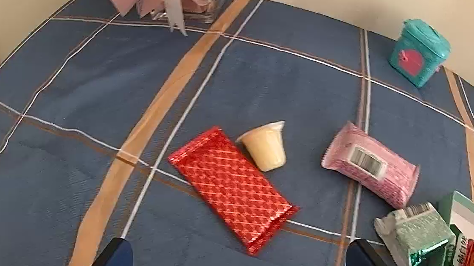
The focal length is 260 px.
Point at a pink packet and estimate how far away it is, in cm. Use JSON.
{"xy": [353, 154], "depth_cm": 22.9}
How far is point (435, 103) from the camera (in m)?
0.318
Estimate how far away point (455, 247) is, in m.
0.196
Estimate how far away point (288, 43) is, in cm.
34.3
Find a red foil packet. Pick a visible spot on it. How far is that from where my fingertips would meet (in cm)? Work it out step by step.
Where the fingertips would meet: at (237, 235), depth ≈ 13.1 cm
Red foil packet: at (225, 179), depth ≈ 23.4 cm
Forward = object depth − fingertip depth = 23.4 − 13.1 = 10.3 cm
Right of the fingertips ≈ -1.1 cm
Down from the fingertips ≈ -2.4 cm
Total distance = √(forward² + right² + down²) = √(10.3² + (-1.1)² + (-2.4)²) = 10.6 cm
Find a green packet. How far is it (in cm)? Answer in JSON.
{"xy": [452, 256], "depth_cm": 19.5}
